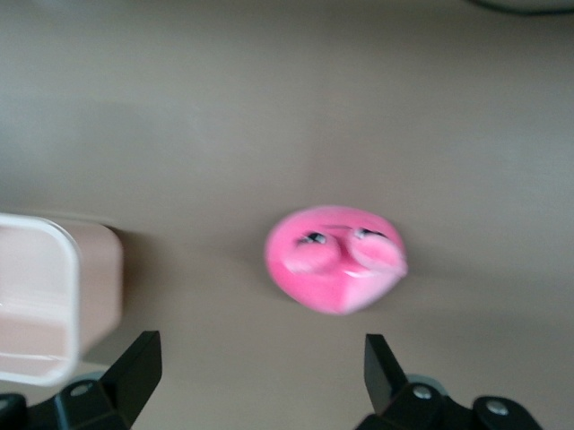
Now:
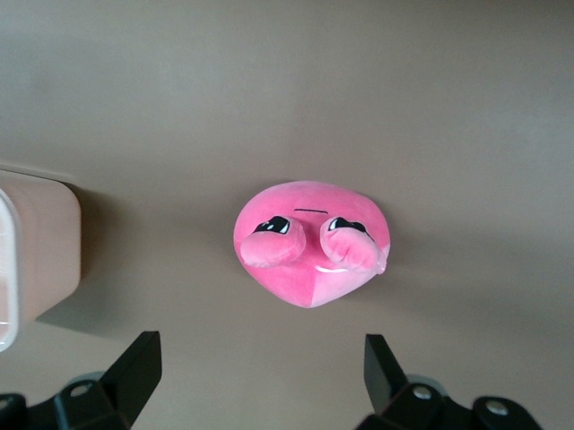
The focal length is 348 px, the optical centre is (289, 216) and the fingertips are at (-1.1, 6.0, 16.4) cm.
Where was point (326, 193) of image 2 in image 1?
[347, 213]
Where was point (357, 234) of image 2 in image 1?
[383, 240]
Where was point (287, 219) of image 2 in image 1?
[320, 233]
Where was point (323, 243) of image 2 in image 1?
[354, 250]
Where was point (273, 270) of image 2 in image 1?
[309, 279]
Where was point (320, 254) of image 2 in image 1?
[350, 262]
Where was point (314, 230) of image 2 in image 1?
[342, 242]
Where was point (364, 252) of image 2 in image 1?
[391, 253]
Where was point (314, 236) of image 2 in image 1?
[343, 247]
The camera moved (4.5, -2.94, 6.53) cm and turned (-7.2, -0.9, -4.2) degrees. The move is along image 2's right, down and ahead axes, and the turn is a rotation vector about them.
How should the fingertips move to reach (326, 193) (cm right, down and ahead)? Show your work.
In image 1: (347, 213)
Lens distortion: small
Without the rotation = (347, 213) rotated by (7.2, 0.9, 4.2) degrees = (355, 173)
Shift in x = 355 - 326 = 29 px
Pixels from centre = 355 - 289 = 66 px
Depth = (focal length * move right - pixels from centre * move ahead) / shift = (348 * 4.5 - 66 * 6.53) / 29 = (1566 - 430.98) / 29 = 1135.02 / 29 = 39.1 cm
Right of the camera = (x - centre x) * depth / focal length = (326 - 289) * 39.1 / 348 = 4.2 cm
Down from the camera = (y - centre y) * depth / focal length = (193 - 216) * 39.1 / 348 = -2.6 cm
Offset = (right, down, depth) - fingertips = (4.2, -2.6, 39.1) - (-1.1, 6.0, 16.4) = (5.3, -8.6, 22.7) cm
If I closed now, would that point be between the fingertips? no
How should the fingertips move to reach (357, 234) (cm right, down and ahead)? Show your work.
In image 1: (383, 240)
Lens distortion: small
Without the rotation = (383, 240) rotated by (7.2, 0.9, 4.2) degrees = (388, 203)
Shift in x = 388 - 357 = 31 px
Pixels from centre = 388 - 289 = 99 px
Depth = (focal length * move right - pixels from centre * move ahead) / shift = (348 * 4.5 - 99 * 6.53) / 31 = (1566 - 646.47) / 31 = 919.53 / 31 = 29.7 cm
Right of the camera = (x - centre x) * depth / focal length = (357 - 289) * 29.7 / 348 = 5.8 cm
Down from the camera = (y - centre y) * depth / focal length = (234 - 216) * 29.7 / 348 = 1.5 cm
Offset = (right, down, depth) - fingertips = (5.8, 1.5, 29.7) - (-1.1, 6.0, 16.4) = (6.9, -4.5, 13.3) cm
If I closed now, would that point be between the fingertips? no
